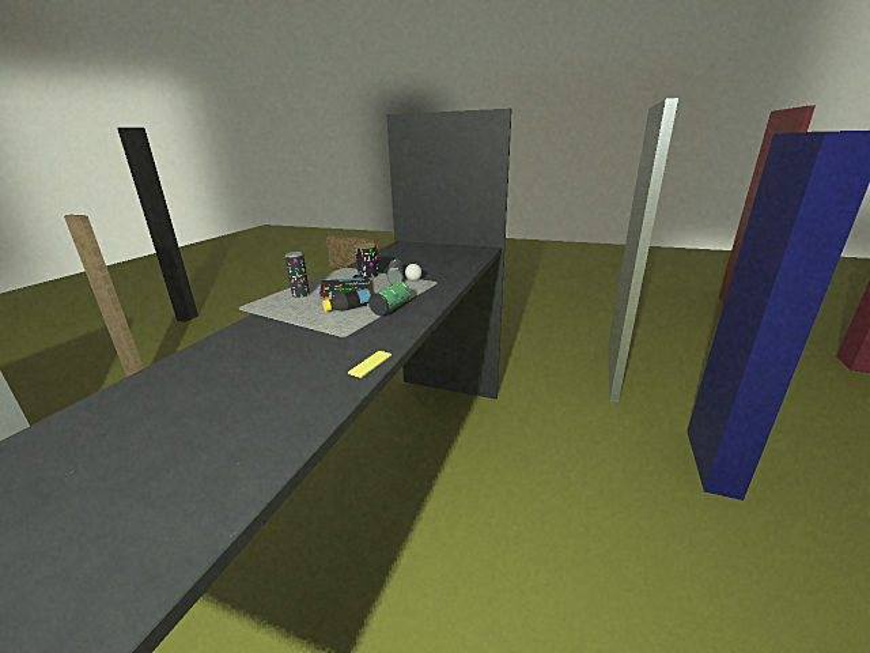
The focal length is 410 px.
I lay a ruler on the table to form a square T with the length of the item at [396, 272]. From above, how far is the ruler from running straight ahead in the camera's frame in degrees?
About 87 degrees.
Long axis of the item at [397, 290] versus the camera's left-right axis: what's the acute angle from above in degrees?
About 63 degrees.
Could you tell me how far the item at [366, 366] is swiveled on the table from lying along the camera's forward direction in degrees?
About 30 degrees.
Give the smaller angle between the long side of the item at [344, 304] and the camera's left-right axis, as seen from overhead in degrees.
About 31 degrees.
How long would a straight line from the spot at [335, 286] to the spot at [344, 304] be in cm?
About 18.9 cm.
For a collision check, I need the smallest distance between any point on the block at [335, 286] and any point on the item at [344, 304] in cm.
About 6.0 cm.
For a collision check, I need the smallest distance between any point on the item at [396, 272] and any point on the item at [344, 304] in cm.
About 14.9 cm.
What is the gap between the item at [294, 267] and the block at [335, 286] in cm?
About 3.5 cm.
